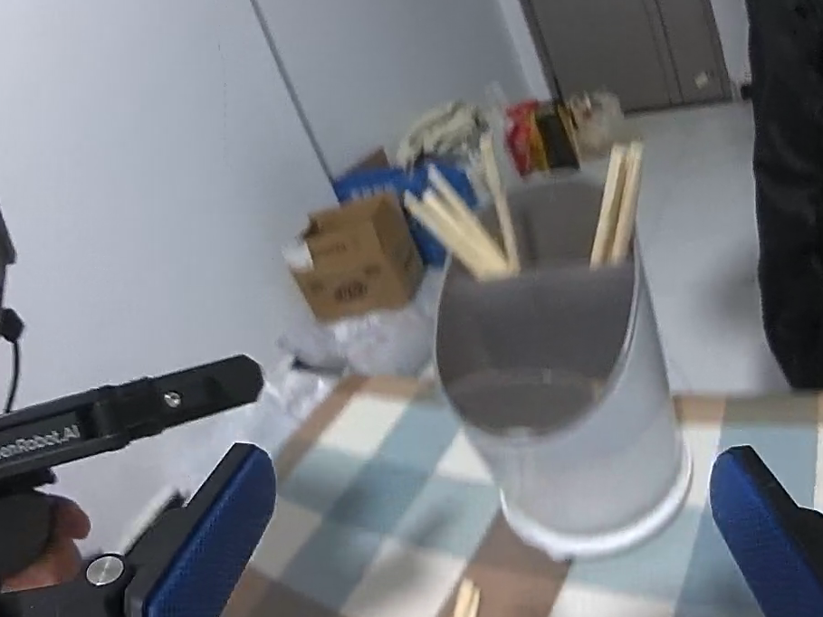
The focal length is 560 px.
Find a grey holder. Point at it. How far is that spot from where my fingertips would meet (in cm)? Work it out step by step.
Where the fingertips would meet: pixel (500, 444), depth ≈ 12.9 cm
Grey holder: pixel (573, 327), depth ≈ 27.4 cm
Ahead = object depth − fingertip depth = 27.4 − 12.9 = 14.5 cm
Right of the fingertips ≈ 3.7 cm
Down from the fingertips ≈ -1.9 cm
Straight-line distance = √(ahead² + right² + down²) = √(14.5² + 3.7² + (-1.9)²) = 15.1 cm
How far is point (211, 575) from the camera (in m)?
0.077
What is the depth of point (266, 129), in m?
1.267
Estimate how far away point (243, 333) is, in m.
1.193
